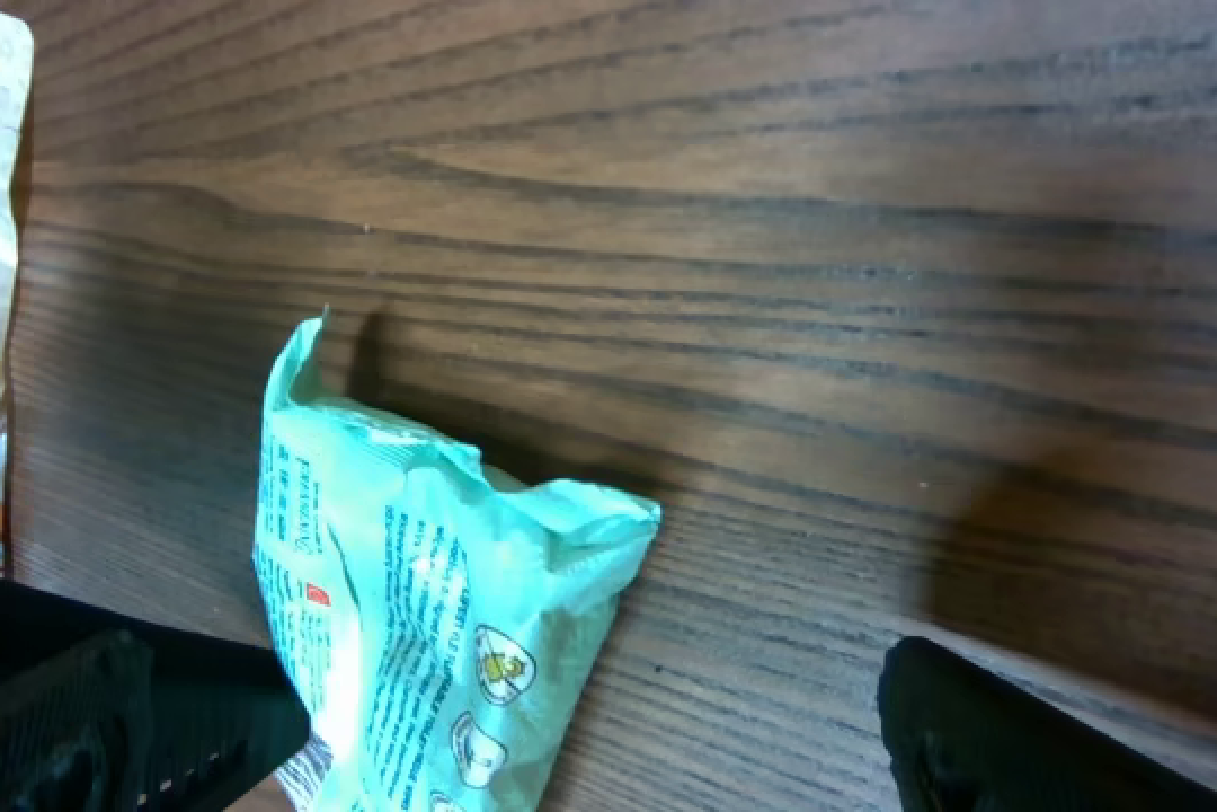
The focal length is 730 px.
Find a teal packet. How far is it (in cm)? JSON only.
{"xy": [445, 574], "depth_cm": 12.6}
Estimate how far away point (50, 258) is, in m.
0.208
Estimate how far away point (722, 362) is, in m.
0.113
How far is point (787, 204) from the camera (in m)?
0.104
